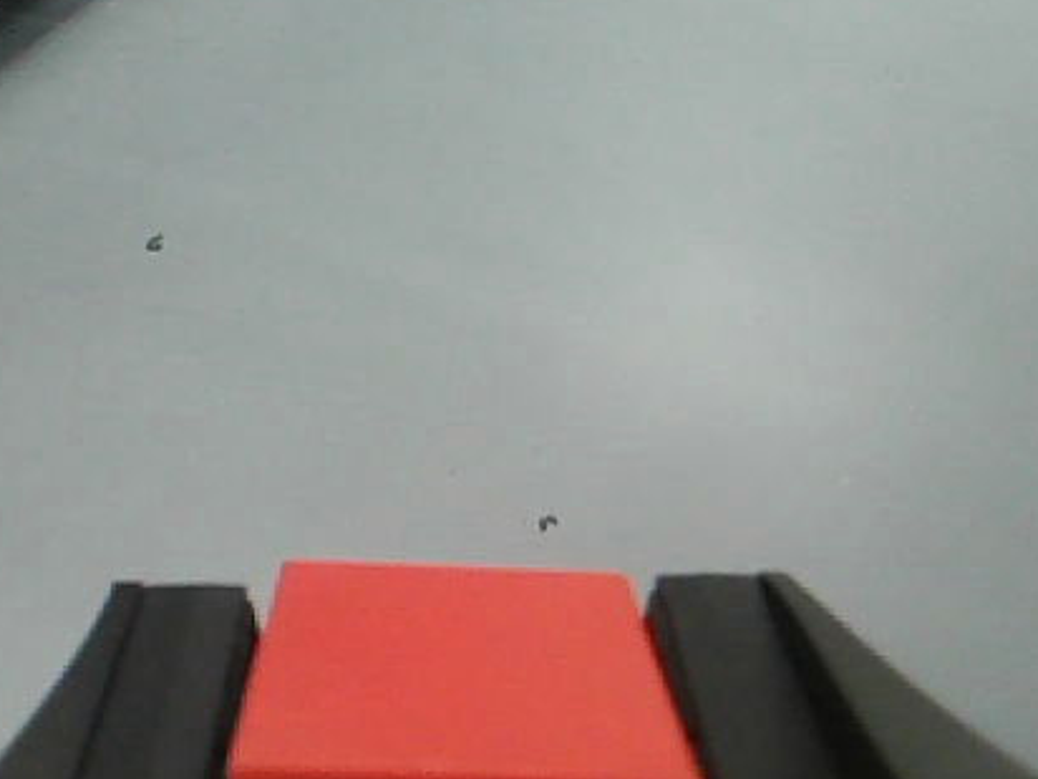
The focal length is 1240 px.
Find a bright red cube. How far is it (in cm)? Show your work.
Position in the image: (462, 760)
Endpoints: (230, 765), (699, 765)
Size in pixels = 699 - 230 = 469 px
Real size: about 3.5 cm
Distance = focal length * real size / size in pixels = 1240 * 3.5 / 469 = 9.3 cm
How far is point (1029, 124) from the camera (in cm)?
187.8
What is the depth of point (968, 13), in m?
2.107
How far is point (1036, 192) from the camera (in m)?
1.758
